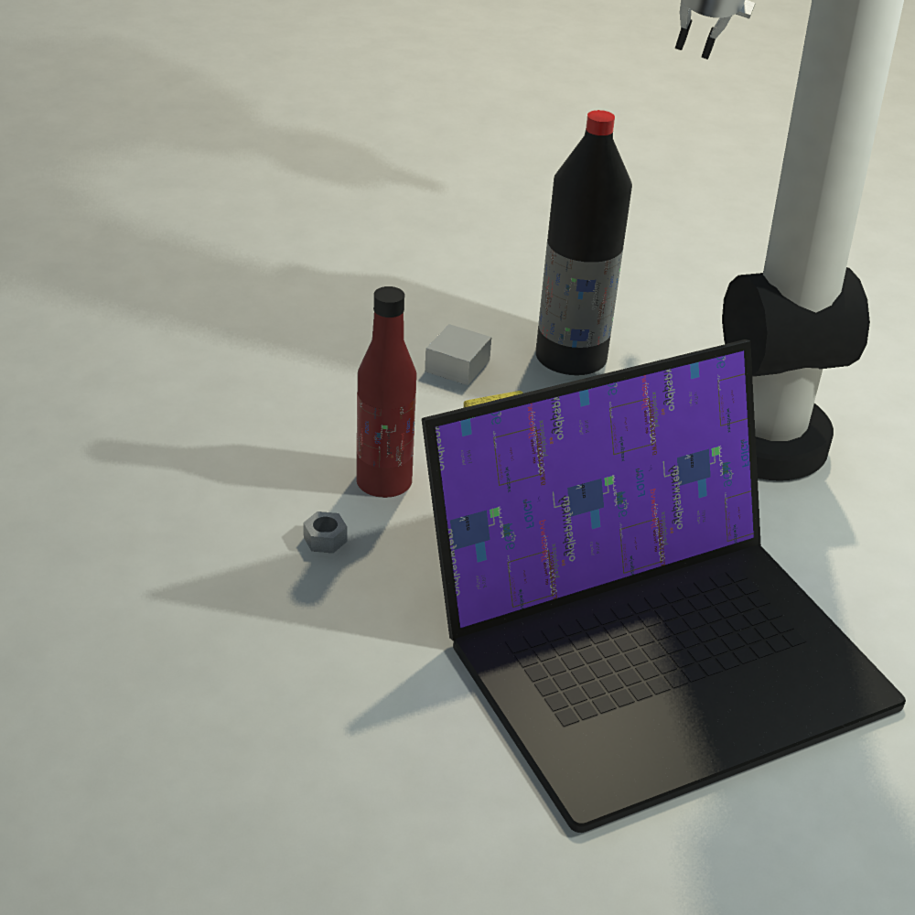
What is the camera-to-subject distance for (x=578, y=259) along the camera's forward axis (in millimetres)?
1575

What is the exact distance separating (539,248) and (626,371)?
633mm

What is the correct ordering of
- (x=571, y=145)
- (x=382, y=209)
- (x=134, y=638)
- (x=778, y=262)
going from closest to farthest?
(x=134, y=638) → (x=778, y=262) → (x=382, y=209) → (x=571, y=145)

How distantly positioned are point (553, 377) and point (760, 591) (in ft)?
1.357

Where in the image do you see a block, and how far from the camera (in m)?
(457, 354), 1.632 m

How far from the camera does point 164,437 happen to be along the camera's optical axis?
5.031ft

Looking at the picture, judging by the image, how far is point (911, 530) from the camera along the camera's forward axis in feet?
4.846

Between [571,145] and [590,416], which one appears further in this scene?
[571,145]

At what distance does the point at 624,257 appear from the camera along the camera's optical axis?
6.233 feet

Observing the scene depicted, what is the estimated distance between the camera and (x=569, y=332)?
163.5 centimetres

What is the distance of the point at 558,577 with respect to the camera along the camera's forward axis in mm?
1332

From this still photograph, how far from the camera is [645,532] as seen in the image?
136.3cm

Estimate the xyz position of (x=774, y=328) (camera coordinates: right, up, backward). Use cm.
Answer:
(32.2, 13.0, -142.0)

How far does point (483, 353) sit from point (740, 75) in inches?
40.92

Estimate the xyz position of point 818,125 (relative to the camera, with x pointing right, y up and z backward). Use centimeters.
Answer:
(34.2, 31.4, -132.5)

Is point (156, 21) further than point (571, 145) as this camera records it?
Yes

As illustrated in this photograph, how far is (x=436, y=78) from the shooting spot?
2.341 m

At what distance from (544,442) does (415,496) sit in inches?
9.13

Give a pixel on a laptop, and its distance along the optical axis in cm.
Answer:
(633,586), 136.7 cm
